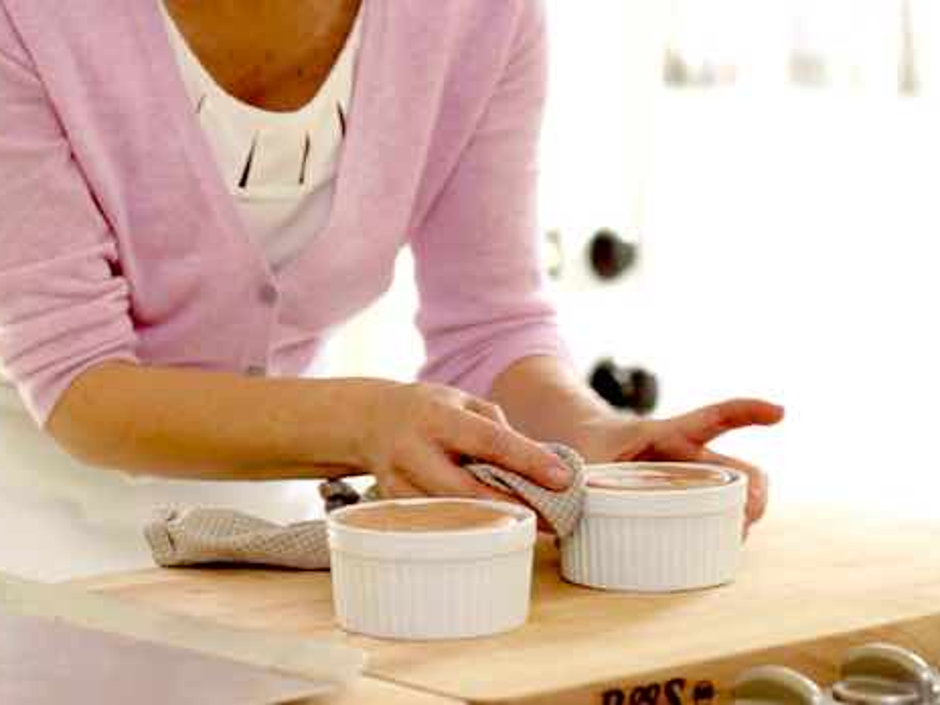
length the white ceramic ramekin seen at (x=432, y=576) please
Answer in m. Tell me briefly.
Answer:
About 0.10 m.
